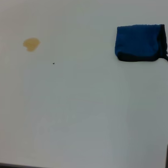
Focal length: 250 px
- Ignore everything else; how wide is the tea stain at pixel 30,44 in millimeters?
- Around 40 mm
